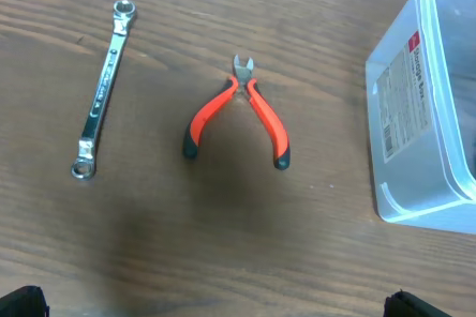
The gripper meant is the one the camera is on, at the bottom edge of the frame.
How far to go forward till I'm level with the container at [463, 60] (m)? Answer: 0.282 m
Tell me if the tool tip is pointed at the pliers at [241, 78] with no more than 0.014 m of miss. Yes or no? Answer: No
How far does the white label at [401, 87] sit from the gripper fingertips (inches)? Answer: 8.4 in
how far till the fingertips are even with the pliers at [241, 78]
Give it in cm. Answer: 24.3 cm
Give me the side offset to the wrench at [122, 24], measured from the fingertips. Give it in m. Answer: 0.081 m left
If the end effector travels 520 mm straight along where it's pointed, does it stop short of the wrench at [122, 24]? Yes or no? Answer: No
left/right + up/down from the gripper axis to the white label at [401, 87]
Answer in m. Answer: 0.126 m right / 0.029 m up
